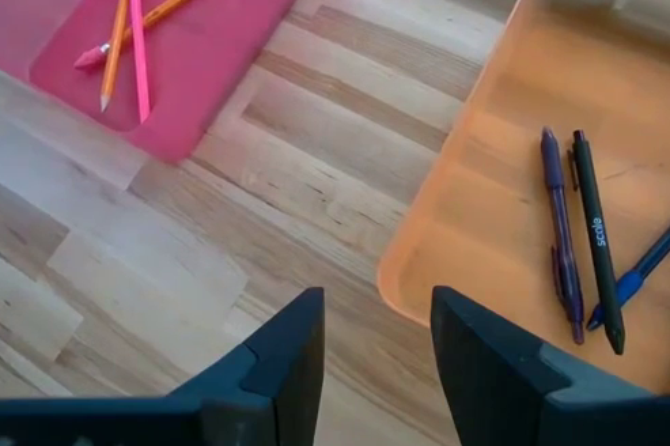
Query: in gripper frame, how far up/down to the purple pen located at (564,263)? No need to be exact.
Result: It's 0.06m down in the gripper's frame.
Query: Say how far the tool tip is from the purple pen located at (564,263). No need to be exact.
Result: I'd put it at 0.21m.
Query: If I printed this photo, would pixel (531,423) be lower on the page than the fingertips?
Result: Yes.
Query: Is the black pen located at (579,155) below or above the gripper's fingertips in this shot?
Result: The black pen located at (579,155) appears above the gripper's fingertips in the shot.
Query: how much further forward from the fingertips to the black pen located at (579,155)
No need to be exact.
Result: Estimated 0.19m.
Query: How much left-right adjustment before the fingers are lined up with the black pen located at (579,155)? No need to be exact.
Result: Just about 0.15m right.
